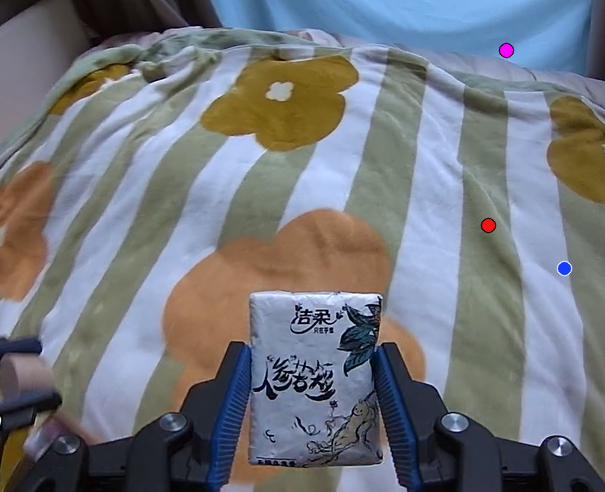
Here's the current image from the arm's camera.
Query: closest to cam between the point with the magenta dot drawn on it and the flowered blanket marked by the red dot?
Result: the flowered blanket marked by the red dot
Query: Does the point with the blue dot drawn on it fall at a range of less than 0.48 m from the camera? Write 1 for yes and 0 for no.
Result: 1
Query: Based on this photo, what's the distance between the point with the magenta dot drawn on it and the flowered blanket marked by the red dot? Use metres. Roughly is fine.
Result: 0.68 m
